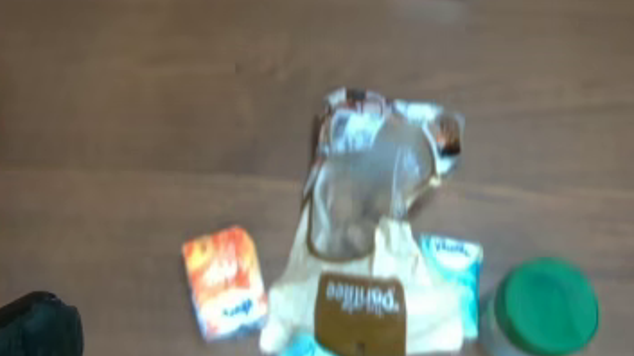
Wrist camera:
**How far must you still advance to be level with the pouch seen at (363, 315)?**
0.248 m

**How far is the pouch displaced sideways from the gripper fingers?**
0.008 m to the right

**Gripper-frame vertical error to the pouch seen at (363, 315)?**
0.240 m down

